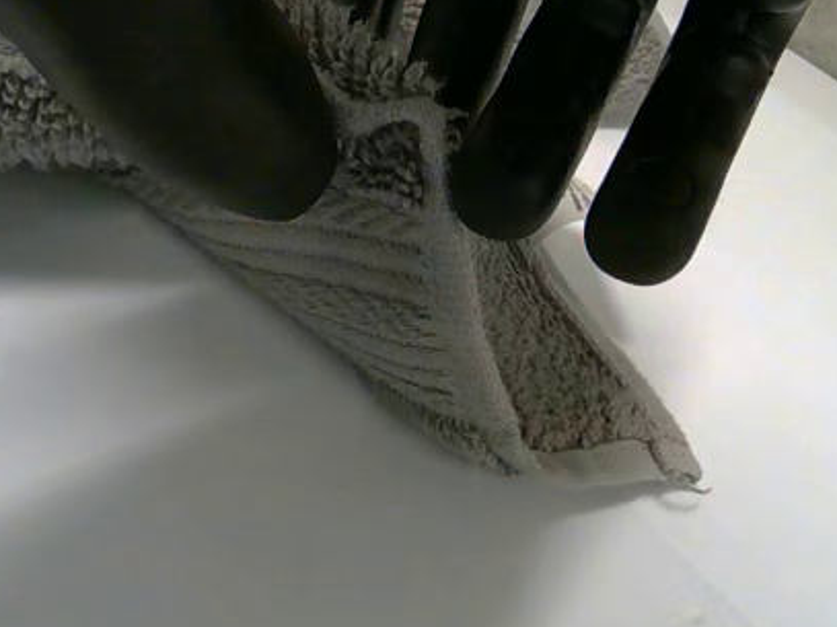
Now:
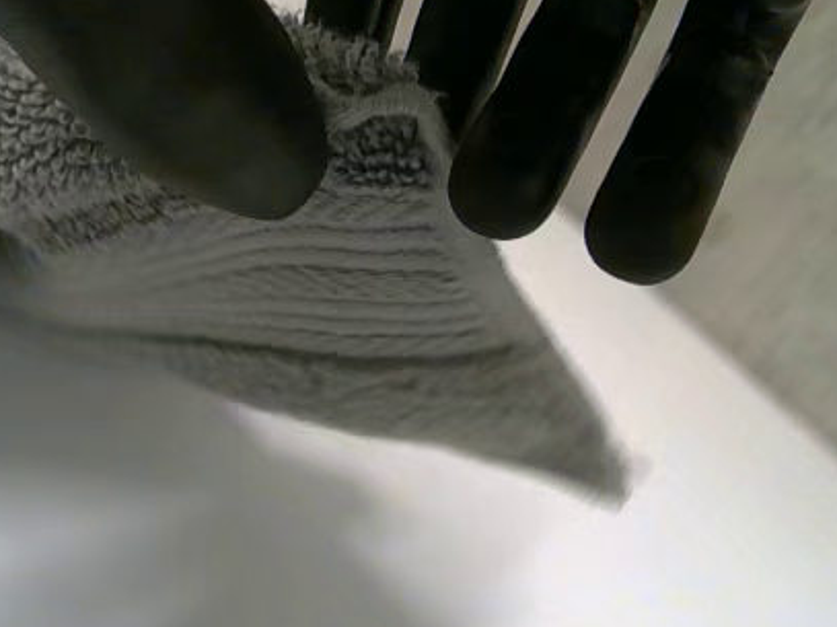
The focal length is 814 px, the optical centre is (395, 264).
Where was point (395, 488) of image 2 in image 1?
hidden
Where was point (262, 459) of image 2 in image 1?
hidden
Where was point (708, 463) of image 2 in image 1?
out of view
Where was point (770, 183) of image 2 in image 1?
out of view
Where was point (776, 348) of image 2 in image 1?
out of view
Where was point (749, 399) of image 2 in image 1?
out of view
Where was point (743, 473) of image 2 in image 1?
out of view
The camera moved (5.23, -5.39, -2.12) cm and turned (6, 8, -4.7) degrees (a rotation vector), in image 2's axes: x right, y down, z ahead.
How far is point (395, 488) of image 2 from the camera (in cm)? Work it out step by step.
Same point in image 1: hidden, so can't triangulate
Depth by eye ≈ 27.7 cm
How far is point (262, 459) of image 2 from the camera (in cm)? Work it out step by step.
Same point in image 1: hidden, so can't triangulate
Depth by eye ≈ 25.1 cm
